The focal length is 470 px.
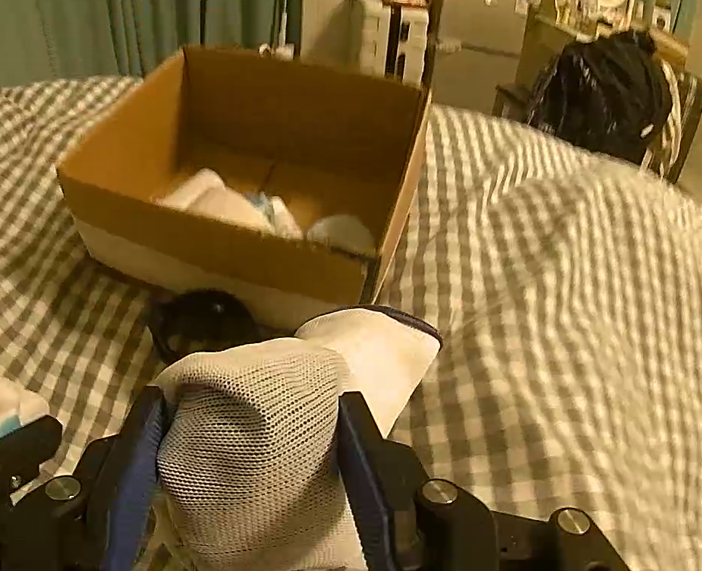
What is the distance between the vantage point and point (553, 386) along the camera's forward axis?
24.9 centimetres

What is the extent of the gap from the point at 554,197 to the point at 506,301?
0.510ft

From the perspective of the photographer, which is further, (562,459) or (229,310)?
(229,310)

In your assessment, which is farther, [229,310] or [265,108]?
[265,108]

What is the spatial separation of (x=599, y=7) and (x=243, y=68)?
7.610ft

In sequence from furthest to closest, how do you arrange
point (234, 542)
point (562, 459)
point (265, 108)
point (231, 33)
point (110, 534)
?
point (231, 33) > point (265, 108) > point (562, 459) > point (234, 542) > point (110, 534)

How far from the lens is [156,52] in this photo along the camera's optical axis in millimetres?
1971

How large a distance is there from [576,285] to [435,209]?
0.14 m

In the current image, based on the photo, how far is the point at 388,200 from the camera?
414 millimetres

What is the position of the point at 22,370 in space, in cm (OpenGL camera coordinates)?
(-21.1, -5.8, -24.7)

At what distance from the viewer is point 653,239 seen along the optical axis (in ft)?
1.24

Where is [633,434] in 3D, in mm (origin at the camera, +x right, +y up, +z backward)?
(191, -95, -257)

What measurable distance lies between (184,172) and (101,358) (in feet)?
0.67

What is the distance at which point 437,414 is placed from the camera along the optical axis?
238mm

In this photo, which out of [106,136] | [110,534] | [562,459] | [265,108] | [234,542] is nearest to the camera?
[110,534]

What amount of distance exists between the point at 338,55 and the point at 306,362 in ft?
7.41

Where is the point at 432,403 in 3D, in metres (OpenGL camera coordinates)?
(0.046, -0.063, -0.245)

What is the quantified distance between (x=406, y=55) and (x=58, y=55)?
134.1 cm

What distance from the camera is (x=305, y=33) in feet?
6.58

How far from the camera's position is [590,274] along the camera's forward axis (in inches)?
13.62

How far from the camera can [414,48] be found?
1.68 metres

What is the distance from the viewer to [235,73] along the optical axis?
1.217ft

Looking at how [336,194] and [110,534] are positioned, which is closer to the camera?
[110,534]
